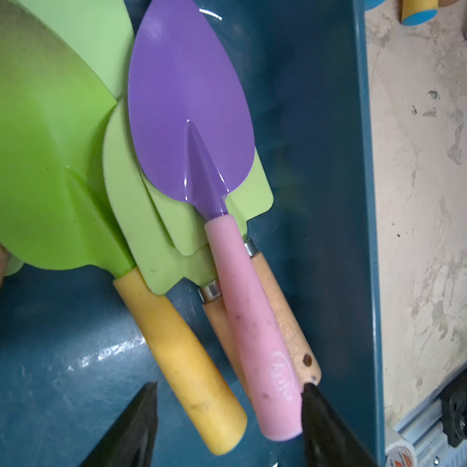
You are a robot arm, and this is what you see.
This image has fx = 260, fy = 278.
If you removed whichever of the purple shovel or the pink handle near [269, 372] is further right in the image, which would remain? the purple shovel
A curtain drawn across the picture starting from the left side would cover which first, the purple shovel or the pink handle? the purple shovel
